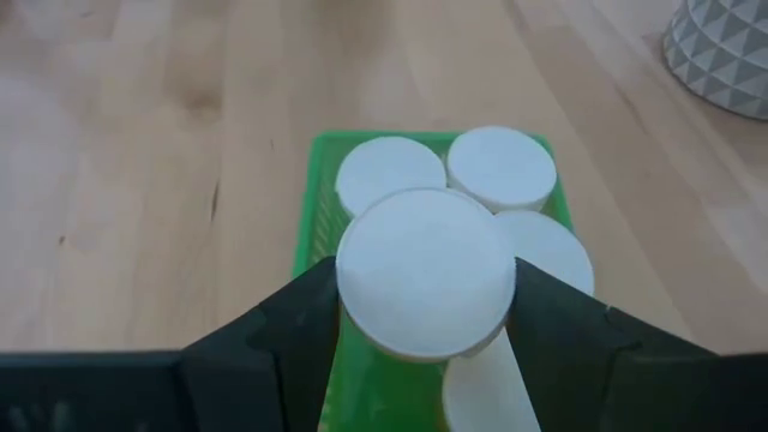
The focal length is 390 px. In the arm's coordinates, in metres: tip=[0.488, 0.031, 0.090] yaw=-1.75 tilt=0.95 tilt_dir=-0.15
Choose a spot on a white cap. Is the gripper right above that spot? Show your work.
White cap: at (425, 265)
Going straight down, the gripper lands at: (420, 281)
Gap right in the picture ~ 0.000 m
Gap up in the picture ~ -0.001 m
Picture right, in the arm's axes = (cos(yaw), sin(yaw)) = (cos(-1.75), sin(-1.75)) = (-0.178, -0.984)
Picture up, in the arm's axes = (-sin(yaw), cos(yaw)) = (0.984, -0.178)
Move = gap right * picture right + gap up * picture up = 0.000 * (-0.178, -0.984) + (-0.001) * (0.984, -0.178) = (-0.001, 0.000) m
Target = tip + move = (0.488, 0.031) + (-0.001, 0.000) = (0.487, 0.031) m
Length of the move = sqrt((-0.001)**2 + 0.000**2) = 0.001 m
Lined up (within 0.02 m)? 0.001 < 0.02, so yes
